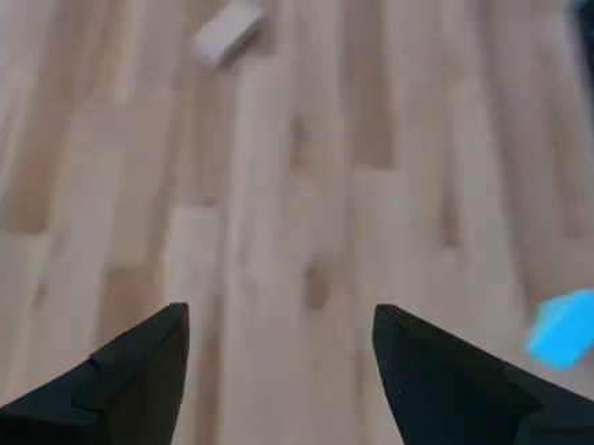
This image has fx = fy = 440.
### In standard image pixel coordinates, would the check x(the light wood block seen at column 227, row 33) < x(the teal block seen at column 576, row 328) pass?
yes

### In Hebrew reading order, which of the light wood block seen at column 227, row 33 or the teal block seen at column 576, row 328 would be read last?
the light wood block

